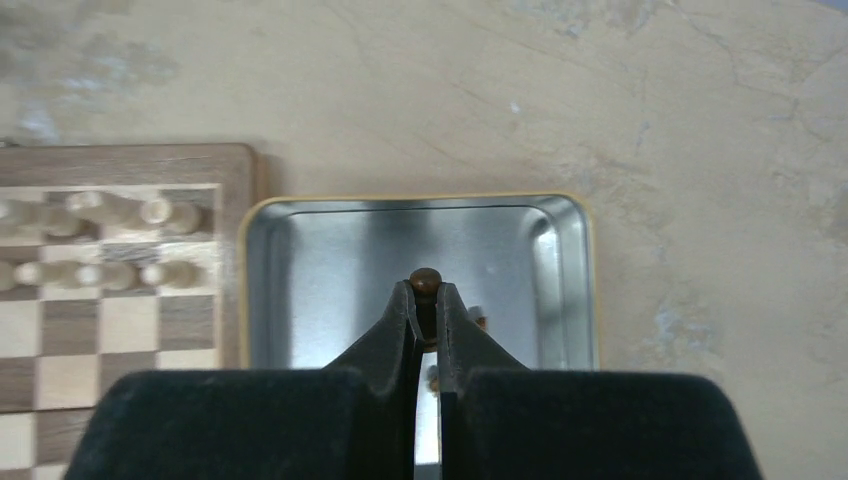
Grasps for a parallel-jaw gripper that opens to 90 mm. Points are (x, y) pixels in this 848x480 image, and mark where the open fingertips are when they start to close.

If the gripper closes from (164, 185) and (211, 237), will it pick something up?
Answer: Yes

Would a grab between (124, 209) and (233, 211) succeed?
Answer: No

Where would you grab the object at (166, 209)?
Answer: [[179, 180], [179, 255]]

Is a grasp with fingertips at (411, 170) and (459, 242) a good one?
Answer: Yes

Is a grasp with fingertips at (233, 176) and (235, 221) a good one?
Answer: No

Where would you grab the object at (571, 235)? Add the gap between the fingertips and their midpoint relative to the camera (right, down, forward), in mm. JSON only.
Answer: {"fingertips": [[424, 227], [425, 184]], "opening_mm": 25, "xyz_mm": [-4, -24, 255]}

